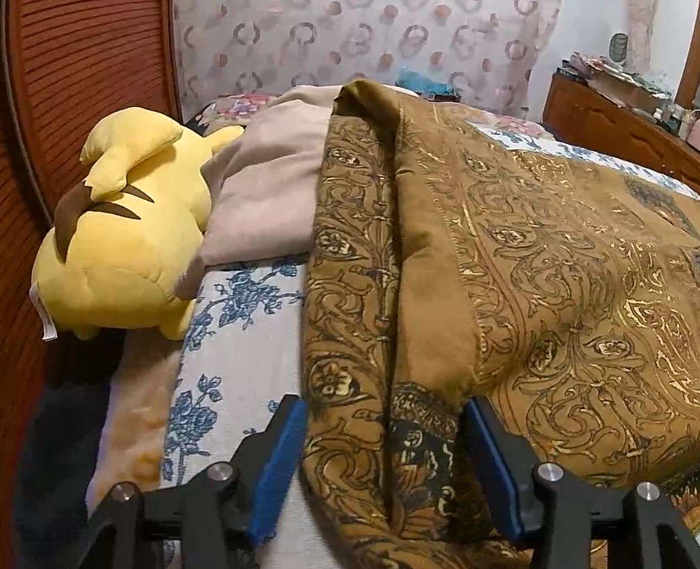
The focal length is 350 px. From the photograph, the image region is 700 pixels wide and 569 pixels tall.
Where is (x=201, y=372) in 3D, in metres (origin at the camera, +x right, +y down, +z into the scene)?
(-0.063, 0.035, 0.135)

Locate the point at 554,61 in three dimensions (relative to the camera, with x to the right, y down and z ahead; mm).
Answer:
(1267, -1505, 1660)

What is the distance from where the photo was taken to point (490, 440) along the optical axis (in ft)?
0.274

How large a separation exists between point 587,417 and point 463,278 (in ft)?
0.252

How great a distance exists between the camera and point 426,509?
87 mm

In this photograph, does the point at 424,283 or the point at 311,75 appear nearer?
the point at 424,283

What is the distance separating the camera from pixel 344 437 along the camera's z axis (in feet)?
0.343

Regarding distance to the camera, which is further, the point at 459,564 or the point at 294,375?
the point at 294,375

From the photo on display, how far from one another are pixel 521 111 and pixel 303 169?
229.2 centimetres

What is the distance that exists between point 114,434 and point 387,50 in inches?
82.43

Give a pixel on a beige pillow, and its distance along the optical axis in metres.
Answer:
(269, 198), 0.199 metres

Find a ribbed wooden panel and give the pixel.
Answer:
(76, 50)

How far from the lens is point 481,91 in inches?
72.11

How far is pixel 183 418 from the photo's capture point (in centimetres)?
11.9

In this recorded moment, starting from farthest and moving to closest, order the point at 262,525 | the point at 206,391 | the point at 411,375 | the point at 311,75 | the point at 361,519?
the point at 311,75 → the point at 206,391 → the point at 411,375 → the point at 361,519 → the point at 262,525

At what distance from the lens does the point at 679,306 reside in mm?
143

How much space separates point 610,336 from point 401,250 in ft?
0.364

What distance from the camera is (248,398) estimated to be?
0.420ft

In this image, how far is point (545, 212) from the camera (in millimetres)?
185

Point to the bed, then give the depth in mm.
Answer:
(230, 346), 145 mm

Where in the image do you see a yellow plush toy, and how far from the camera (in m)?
[127, 237], 0.340 m
